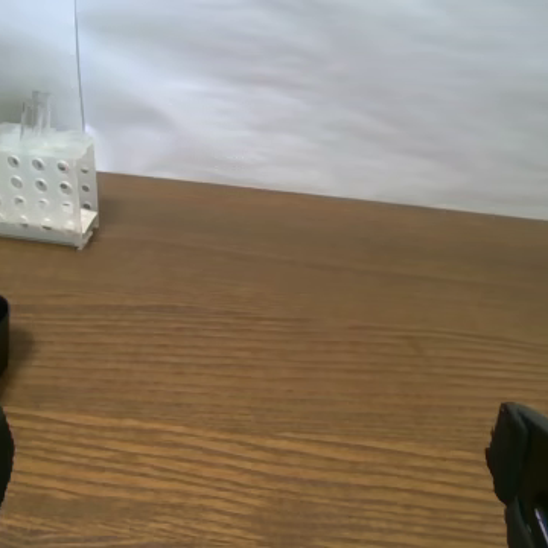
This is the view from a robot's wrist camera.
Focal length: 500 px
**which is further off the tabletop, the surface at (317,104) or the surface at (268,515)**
The surface at (317,104).

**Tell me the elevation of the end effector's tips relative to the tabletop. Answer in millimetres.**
173 mm.

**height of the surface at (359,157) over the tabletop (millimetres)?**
55 mm.

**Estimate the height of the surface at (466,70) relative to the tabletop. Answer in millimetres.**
170 mm.

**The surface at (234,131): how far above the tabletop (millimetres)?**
71 mm.

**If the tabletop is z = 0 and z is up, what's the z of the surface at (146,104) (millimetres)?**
91 mm.

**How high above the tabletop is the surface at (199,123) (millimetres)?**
75 mm.

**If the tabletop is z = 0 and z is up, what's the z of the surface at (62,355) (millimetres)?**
0 mm.

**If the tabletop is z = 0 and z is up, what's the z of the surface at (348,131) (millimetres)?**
86 mm.

